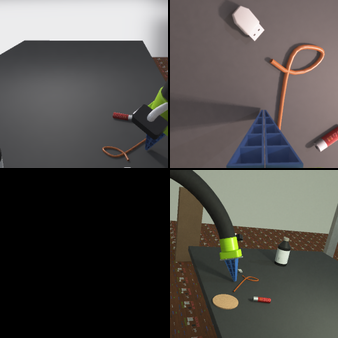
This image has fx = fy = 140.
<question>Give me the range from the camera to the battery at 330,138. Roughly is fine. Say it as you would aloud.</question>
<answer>Twenty-five centimetres</answer>
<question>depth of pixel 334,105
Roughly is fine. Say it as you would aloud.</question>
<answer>Twenty-four centimetres</answer>
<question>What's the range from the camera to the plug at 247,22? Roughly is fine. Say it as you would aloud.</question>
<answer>Thirteen centimetres</answer>
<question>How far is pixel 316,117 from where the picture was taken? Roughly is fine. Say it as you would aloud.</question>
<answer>Twenty-three centimetres</answer>
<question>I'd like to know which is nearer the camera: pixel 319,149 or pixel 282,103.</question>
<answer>Pixel 282,103</answer>
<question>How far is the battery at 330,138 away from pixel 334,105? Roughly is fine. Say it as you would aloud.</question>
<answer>Six centimetres</answer>
